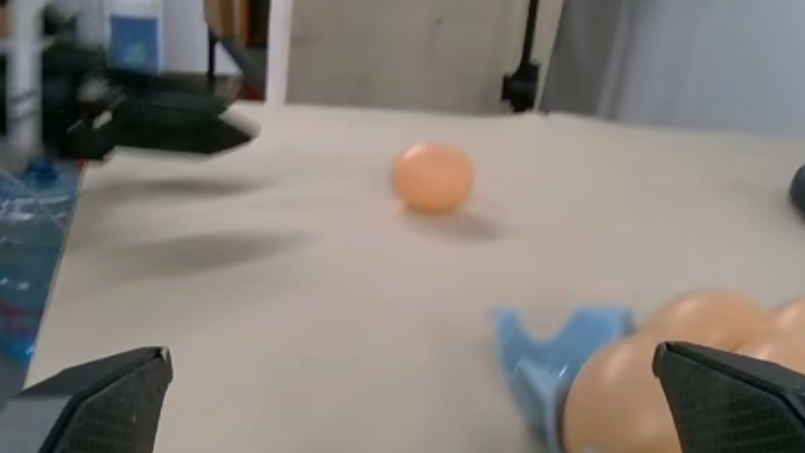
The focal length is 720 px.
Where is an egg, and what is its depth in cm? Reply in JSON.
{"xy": [435, 174], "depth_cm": 41.4}
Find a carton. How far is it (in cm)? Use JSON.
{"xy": [545, 343], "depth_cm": 26.4}
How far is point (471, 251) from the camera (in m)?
0.39
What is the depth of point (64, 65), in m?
0.33
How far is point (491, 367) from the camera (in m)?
0.28
